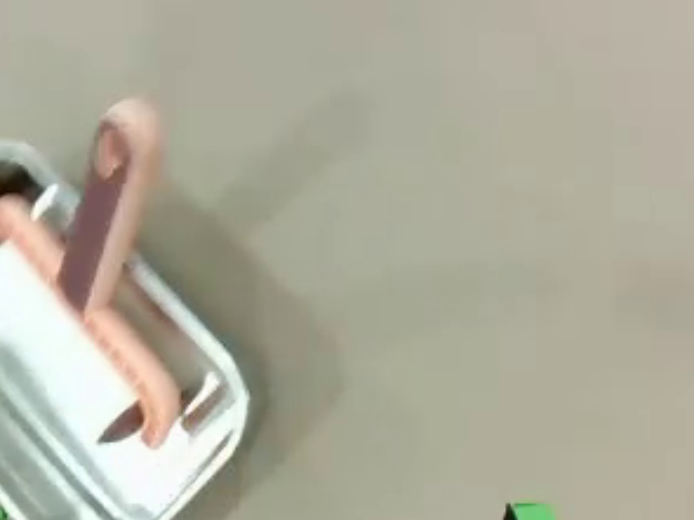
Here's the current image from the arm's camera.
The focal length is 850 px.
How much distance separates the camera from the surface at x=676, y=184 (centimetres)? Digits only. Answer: 35.7
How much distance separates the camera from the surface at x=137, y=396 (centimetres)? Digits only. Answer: 35.9
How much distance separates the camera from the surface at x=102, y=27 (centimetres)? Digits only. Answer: 42.6
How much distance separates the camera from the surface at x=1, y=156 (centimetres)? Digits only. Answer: 37.1
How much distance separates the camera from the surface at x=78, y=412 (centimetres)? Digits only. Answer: 36.9
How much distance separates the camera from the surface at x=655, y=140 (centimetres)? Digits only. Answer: 36.0
